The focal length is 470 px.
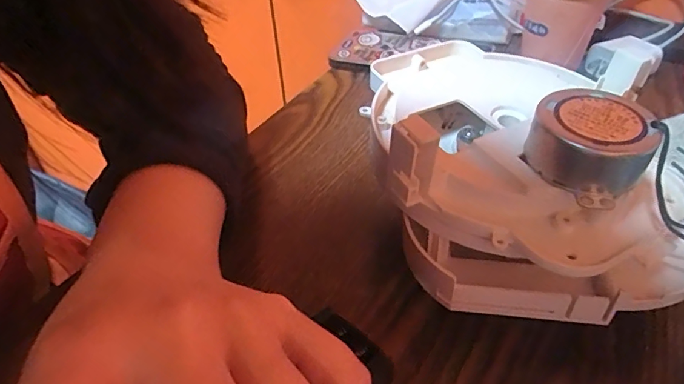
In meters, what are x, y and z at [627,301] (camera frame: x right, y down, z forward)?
(0.116, 0.045, 0.184)

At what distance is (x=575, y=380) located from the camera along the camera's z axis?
19.8 centimetres

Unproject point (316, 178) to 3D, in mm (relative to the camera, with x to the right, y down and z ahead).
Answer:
(-17, -9, 317)

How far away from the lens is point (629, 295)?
0.18 meters

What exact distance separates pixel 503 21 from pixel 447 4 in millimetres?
56

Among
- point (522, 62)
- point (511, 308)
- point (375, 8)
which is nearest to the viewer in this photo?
point (511, 308)

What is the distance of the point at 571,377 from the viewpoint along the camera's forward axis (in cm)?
19.9

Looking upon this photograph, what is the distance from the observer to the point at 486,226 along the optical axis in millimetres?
192

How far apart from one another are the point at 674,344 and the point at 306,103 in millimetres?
296

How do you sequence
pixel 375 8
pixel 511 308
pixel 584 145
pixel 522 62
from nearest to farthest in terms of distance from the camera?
pixel 584 145 < pixel 511 308 < pixel 522 62 < pixel 375 8

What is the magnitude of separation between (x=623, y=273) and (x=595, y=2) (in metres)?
0.24

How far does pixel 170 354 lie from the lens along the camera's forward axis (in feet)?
0.34

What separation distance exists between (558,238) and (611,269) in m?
0.02

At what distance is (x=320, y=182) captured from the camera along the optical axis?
12.37 inches

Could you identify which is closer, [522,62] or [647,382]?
[647,382]

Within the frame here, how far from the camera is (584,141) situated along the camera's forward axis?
17.3cm

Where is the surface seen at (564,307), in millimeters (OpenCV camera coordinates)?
(92, 48, 190)

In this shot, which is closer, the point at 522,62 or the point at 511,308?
the point at 511,308

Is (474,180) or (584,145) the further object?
(474,180)

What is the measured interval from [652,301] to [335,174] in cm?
19.4

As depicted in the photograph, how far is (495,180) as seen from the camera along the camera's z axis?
195 mm

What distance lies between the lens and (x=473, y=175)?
0.20 meters

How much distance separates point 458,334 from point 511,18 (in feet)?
1.09
